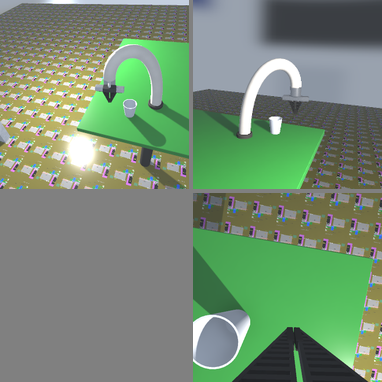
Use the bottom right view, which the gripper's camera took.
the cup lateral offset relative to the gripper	137 mm left.
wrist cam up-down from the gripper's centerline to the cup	49 mm down.
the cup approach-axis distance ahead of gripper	76 mm.
